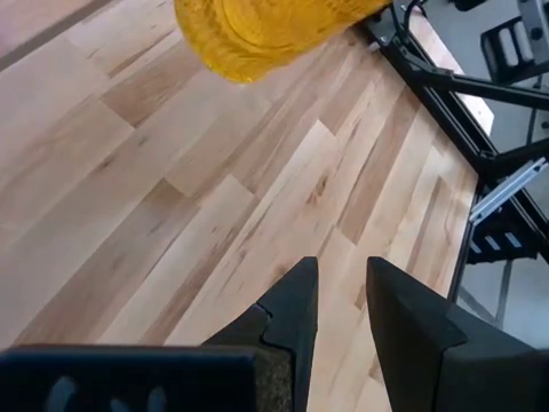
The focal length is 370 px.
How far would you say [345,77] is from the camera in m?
0.517

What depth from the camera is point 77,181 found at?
12.24 inches

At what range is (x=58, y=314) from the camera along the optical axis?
0.932ft

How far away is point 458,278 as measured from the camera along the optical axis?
1.803 feet

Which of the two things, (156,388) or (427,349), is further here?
(427,349)

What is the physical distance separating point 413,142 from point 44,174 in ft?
1.589

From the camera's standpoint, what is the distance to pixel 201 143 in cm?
37.6

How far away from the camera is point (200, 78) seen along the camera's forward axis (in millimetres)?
392

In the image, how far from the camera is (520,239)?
0.709 m

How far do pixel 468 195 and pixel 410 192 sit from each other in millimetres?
165

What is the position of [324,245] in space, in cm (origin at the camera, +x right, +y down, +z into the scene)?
(5.9, 4.6, 42.7)

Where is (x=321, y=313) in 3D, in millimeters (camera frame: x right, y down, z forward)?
(53, 118, 403)

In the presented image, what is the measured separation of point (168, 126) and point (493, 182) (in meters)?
0.577

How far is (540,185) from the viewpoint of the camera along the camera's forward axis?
2.820 metres

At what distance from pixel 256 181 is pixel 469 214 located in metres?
0.416

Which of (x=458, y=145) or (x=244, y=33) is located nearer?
(x=244, y=33)

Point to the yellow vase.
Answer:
(260, 32)

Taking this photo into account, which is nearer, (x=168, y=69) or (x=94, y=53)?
(x=94, y=53)
